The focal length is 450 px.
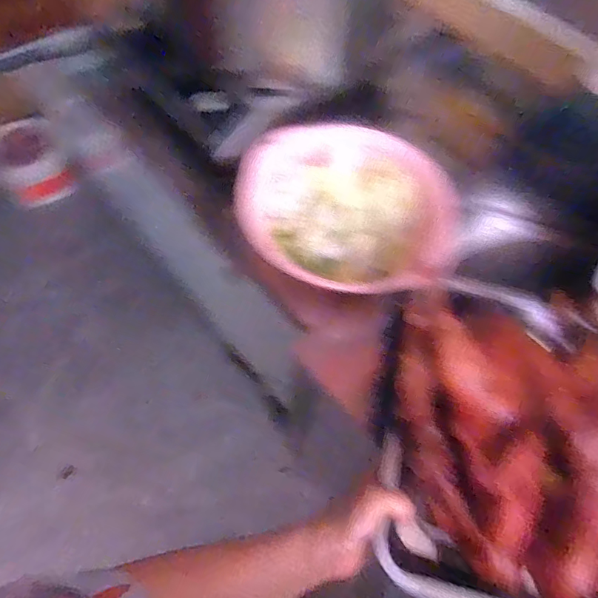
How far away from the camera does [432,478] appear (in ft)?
1.29

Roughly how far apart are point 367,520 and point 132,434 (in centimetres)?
113.7

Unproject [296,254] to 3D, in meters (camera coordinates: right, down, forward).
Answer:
(-0.003, -0.057, 0.571)

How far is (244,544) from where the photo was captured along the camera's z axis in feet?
1.19

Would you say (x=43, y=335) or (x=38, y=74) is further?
(x=38, y=74)

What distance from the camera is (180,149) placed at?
1425 mm

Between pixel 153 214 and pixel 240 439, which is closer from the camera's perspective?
pixel 240 439

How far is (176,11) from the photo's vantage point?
1.20m

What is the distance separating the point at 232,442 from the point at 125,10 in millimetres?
1212

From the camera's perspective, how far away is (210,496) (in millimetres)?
1270

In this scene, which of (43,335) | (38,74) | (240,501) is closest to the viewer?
(240,501)

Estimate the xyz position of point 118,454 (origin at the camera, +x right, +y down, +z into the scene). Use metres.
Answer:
(-0.538, 0.461, 1.327)

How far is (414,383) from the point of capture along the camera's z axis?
0.42 metres

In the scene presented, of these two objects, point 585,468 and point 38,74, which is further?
point 38,74

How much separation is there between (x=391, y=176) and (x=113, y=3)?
101.5 cm

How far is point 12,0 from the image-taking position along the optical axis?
1176mm

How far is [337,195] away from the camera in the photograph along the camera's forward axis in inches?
23.91

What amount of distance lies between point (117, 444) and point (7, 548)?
355 mm

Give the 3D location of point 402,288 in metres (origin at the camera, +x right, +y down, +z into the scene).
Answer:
(0.110, -0.011, 0.473)

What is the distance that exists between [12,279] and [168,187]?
59.3cm

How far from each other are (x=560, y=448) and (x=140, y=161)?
1.51 metres

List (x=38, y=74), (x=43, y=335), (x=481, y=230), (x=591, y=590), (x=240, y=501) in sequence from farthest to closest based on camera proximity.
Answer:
1. (x=38, y=74)
2. (x=43, y=335)
3. (x=240, y=501)
4. (x=481, y=230)
5. (x=591, y=590)

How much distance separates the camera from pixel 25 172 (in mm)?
1554
